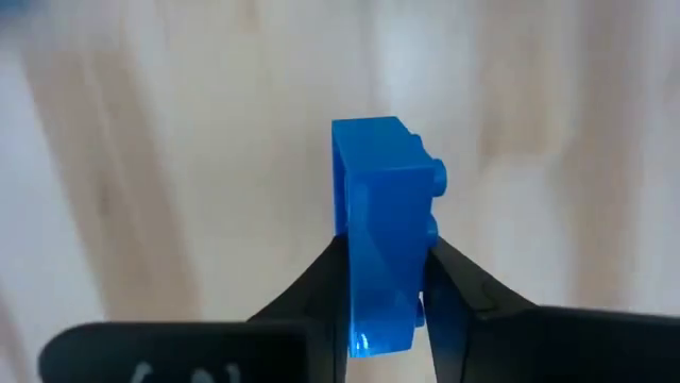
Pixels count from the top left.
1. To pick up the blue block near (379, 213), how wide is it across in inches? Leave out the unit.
0.9
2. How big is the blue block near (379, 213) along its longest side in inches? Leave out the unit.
2.6
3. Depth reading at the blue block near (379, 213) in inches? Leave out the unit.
3.1
